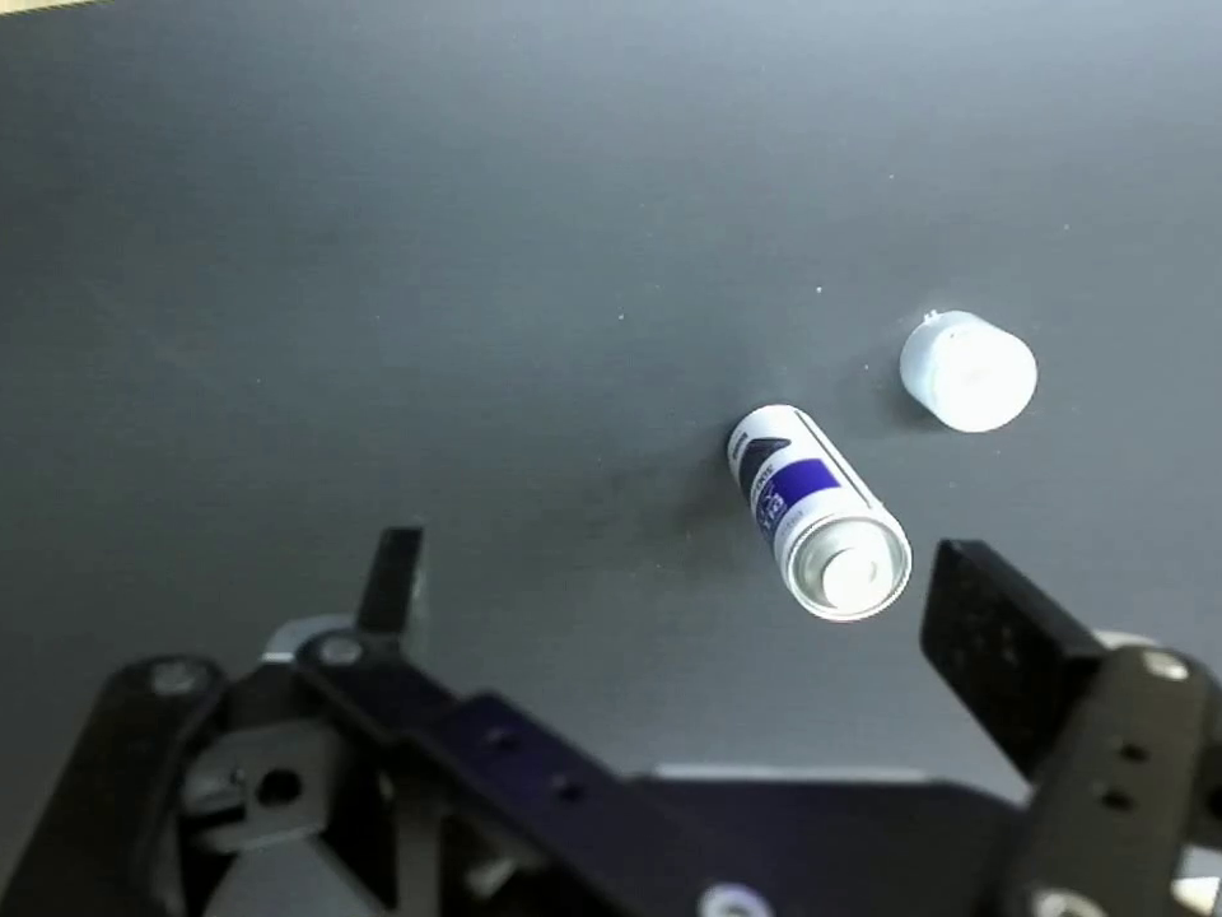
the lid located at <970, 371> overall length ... 8.5 centimeters
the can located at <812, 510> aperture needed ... 5.6 centimeters
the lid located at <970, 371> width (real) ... 6.0 centimeters
